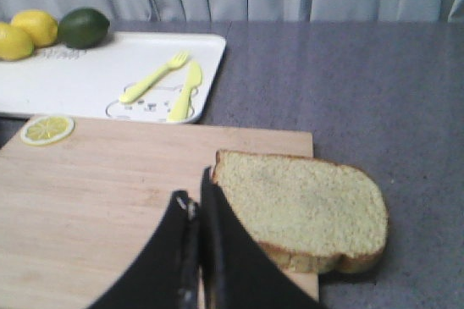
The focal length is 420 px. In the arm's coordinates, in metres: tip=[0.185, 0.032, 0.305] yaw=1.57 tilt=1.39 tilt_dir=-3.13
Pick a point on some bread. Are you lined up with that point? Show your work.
Bread: pixel (314, 212)
Going straight down, the gripper lands: below the picture
Gap right in the picture ≈ 0.078 m
Gap up in the picture ≈ 0.155 m
Picture right, in the arm's axes = (cos(yaw), sin(yaw)) = (cos(1.57), sin(1.57)) = (0.001, 1.000)
Picture up, in the arm's axes = (-sin(yaw), cos(yaw)) = (-1.000, 0.001)
Move = gap right * picture right + gap up * picture up = 0.078 * (0.001, 1.000) + 0.155 * (-1.000, 0.001) = (-0.155, 0.078) m
New position = tip + move = (0.185, 0.032) + (-0.155, 0.078) = (0.030, 0.110) m
Length of the move = sqrt((-0.155)^2 + 0.078^2) = 0.174 m
Lined up (within 0.02 m)? 0.174 >= 0.02, so no
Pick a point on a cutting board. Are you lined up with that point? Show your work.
Cutting board: pixel (58, 217)
Going straight down, the gripper lands: below the picture
Gap right in the picture ≈ -0.137 m
Gap up in the picture ≈ 0.181 m
Picture right, in the arm's axes = (cos(yaw), sin(yaw)) = (cos(1.57), sin(1.57)) = (0.001, 1.000)
Picture up, in the arm's axes = (-sin(yaw), cos(yaw)) = (-1.000, 0.001)
Move = gap right * picture right + gap up * picture up = -0.137 * (0.001, 1.000) + 0.181 * (-1.000, 0.001) = (-0.181, -0.137) m
New position = tip + move = (0.185, 0.032) + (-0.181, -0.137) = (0.004, -0.105) m
Length of the move = sqrt((-0.181)^2 + (-0.137)^2) = 0.227 m
Lined up (within 0.02 m)? 0.227 >= 0.02, so no
